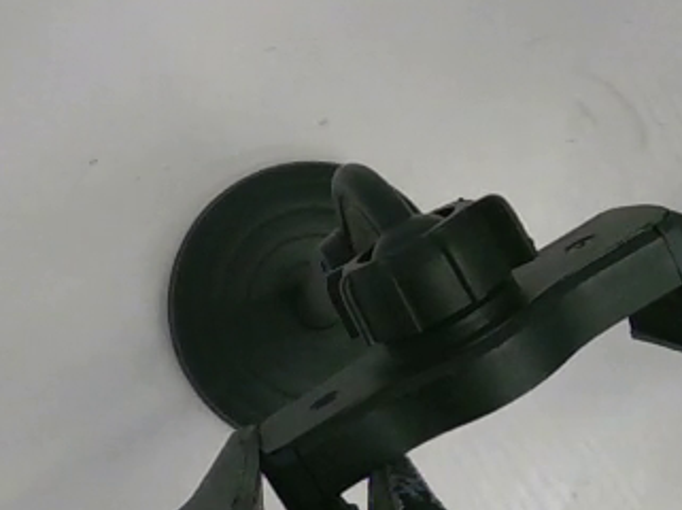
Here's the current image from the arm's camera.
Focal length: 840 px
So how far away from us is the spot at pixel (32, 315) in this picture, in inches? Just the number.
12.4
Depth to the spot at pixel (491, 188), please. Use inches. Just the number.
13.6
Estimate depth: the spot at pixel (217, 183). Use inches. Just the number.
13.0
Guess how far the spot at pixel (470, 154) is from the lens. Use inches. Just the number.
13.6
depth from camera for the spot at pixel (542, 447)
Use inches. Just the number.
13.2
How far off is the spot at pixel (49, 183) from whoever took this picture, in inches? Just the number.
12.7
